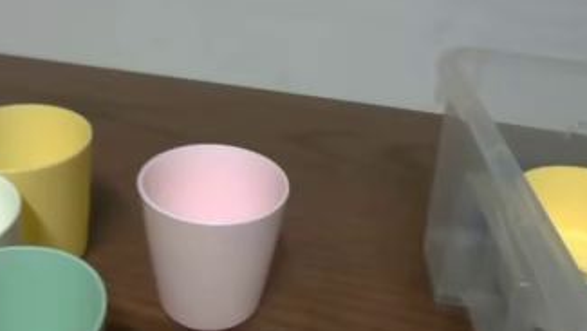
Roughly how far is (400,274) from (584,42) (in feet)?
1.108

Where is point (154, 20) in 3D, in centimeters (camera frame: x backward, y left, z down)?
(-61.4, 14.4, -14.9)

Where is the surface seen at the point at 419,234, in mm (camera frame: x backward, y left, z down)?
(-430, -93, 51)

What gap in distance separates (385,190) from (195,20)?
0.904ft

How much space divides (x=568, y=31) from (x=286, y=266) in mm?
380

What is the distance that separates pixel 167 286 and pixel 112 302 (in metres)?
0.047

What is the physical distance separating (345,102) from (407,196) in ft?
0.583

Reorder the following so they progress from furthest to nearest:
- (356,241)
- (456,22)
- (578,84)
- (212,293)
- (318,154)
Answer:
(456,22)
(318,154)
(356,241)
(578,84)
(212,293)

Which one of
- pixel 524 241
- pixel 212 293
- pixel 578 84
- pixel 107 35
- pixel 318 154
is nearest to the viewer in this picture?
pixel 524 241

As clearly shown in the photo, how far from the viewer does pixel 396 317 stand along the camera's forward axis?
1.155 ft

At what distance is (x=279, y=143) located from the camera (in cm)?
52.9

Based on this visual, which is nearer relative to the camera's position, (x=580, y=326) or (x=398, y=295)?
(x=580, y=326)

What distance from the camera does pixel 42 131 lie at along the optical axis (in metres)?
0.362

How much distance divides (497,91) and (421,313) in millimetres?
143

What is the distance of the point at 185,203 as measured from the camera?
342mm

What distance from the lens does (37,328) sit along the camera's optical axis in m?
0.259

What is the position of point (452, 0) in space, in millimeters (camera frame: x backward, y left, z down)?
(-567, -152, -157)

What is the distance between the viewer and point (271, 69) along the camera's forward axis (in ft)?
2.042

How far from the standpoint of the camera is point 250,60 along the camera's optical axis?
0.621 meters

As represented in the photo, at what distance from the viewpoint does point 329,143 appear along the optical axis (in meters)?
0.538

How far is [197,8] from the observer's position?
60.2cm

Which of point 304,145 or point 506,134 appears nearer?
point 506,134

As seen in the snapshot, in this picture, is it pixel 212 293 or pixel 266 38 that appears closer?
pixel 212 293
